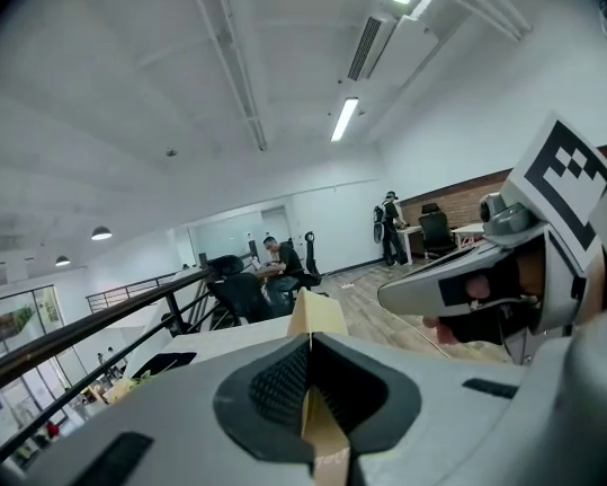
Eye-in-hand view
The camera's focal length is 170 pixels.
the surface at (168,184) camera range - 367cm
the surface at (188,139) to the surface at (420,140) dist - 464cm
deeper of the surface at (322,170) and the surface at (429,185) - the surface at (322,170)
est. distance the surface at (168,184) to the surface at (355,248) - 513cm
distant one of the surface at (228,103), the surface at (355,248) - the surface at (355,248)
depth to the surface at (420,140) - 265cm
depth to the surface at (188,139) - 289cm
